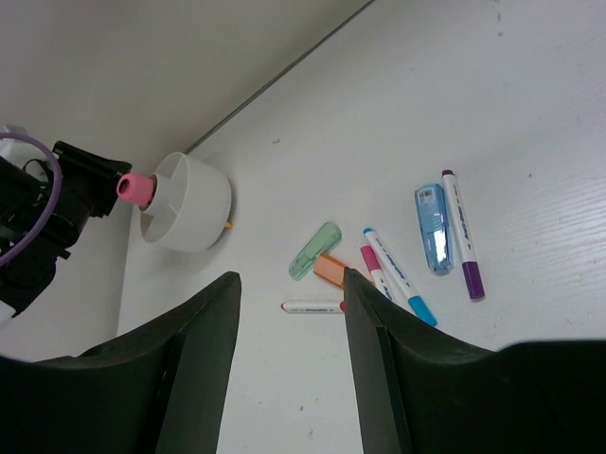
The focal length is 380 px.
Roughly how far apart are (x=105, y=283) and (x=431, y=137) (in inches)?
31.06

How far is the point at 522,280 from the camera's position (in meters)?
0.29

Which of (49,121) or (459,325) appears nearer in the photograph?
(459,325)

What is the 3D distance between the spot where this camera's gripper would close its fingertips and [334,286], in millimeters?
271

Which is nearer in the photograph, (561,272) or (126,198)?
(561,272)

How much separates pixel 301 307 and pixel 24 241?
0.31 metres

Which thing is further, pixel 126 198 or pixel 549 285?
pixel 126 198

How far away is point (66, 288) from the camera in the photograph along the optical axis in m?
0.80

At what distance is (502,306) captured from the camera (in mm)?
296

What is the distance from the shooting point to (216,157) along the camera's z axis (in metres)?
0.68

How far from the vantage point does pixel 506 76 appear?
1.128 ft

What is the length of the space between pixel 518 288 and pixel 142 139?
0.74 metres

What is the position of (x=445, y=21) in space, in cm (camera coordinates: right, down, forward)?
(15.5, -23.0, 40.9)

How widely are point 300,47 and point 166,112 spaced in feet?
0.94

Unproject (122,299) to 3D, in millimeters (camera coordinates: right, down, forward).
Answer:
(-398, 152, 812)

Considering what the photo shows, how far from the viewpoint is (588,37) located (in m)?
0.30

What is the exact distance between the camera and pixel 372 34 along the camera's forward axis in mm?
484

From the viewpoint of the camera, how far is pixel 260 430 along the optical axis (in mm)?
436

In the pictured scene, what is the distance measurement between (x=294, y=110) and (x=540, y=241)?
383 mm

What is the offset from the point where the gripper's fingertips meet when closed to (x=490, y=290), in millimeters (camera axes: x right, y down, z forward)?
(157, 31, 156)

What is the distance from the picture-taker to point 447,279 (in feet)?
1.08

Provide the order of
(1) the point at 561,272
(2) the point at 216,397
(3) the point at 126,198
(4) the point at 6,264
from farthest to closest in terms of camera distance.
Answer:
1. (3) the point at 126,198
2. (4) the point at 6,264
3. (1) the point at 561,272
4. (2) the point at 216,397

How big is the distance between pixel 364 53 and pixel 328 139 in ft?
0.40

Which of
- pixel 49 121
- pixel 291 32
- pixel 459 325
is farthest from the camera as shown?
pixel 49 121

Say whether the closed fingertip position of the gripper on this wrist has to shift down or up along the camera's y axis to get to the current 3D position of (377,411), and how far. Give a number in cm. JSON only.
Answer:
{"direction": "down", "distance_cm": 2.1}

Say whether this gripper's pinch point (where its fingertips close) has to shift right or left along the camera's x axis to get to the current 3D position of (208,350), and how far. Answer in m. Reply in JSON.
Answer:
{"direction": "left", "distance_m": 0.020}

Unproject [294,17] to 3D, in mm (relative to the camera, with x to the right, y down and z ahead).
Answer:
(-15, -315, 551)
